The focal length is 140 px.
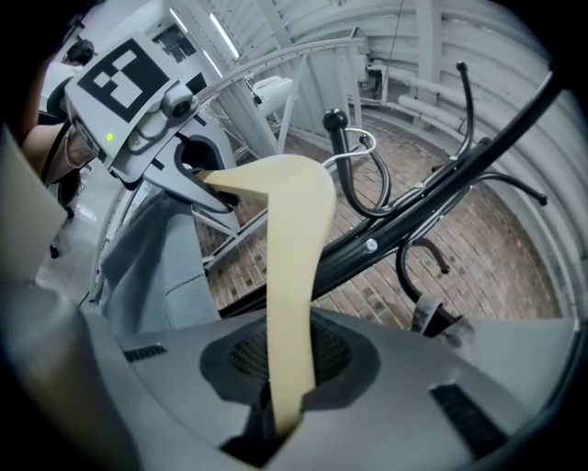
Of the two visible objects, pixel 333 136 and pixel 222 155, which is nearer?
pixel 333 136

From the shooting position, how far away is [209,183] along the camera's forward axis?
124 millimetres

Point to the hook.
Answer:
(344, 178)

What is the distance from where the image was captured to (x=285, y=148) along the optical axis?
3.619ft

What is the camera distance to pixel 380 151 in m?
0.776

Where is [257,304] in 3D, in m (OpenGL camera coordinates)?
(-0.048, -0.087, -0.163)

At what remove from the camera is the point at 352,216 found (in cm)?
68.0

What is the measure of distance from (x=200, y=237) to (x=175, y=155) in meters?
1.170

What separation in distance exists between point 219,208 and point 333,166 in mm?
736

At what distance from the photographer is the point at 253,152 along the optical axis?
1157mm

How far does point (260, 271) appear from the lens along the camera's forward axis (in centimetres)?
73.9

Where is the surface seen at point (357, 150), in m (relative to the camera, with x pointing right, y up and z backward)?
(0.374, 0.515, -0.714)

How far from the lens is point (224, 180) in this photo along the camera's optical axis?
12.4 centimetres

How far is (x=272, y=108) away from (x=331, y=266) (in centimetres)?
74.9

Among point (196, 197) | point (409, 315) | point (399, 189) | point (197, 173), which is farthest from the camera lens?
point (399, 189)

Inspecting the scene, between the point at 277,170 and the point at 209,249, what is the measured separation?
1.059 metres

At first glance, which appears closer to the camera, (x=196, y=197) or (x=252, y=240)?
(x=196, y=197)

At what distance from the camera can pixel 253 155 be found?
3.993 feet
